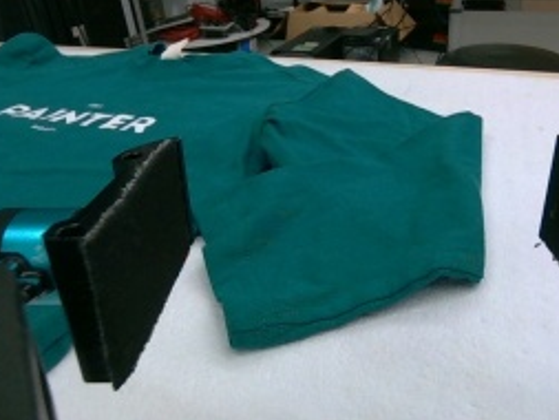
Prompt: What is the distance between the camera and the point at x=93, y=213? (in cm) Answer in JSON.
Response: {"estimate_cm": 7.8}

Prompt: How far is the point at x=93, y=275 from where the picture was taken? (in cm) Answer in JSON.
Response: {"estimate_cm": 7.3}

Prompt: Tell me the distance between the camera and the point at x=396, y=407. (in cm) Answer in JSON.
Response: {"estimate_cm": 14.5}

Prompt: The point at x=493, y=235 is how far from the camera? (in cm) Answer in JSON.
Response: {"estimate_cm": 20.9}

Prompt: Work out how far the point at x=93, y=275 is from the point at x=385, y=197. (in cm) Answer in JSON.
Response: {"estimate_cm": 18.0}

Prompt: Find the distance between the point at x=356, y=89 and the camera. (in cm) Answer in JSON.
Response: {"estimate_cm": 36.2}

